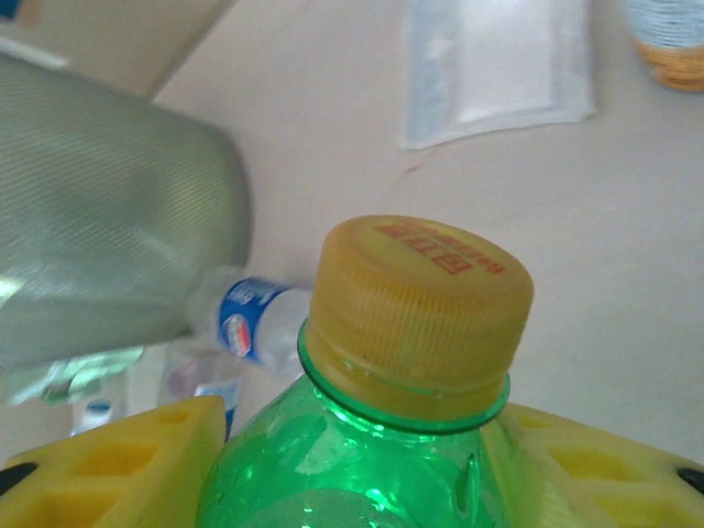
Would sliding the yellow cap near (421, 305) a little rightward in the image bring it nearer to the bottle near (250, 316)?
no
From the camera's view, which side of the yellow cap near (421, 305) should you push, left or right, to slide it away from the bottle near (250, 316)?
left
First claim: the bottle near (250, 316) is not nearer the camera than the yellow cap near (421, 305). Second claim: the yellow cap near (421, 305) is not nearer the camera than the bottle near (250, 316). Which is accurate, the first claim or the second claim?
the first claim
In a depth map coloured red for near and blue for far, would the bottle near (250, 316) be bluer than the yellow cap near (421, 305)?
yes
